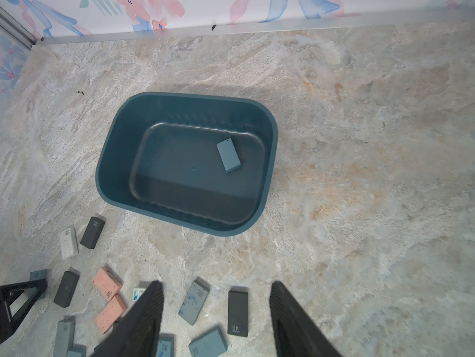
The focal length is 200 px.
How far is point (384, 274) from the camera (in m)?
0.23
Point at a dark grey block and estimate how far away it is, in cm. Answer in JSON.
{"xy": [194, 301], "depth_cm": 26.6}
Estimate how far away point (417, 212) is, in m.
0.24
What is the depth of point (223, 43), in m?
0.37
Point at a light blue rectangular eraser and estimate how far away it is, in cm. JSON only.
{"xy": [231, 162], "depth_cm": 29.7}
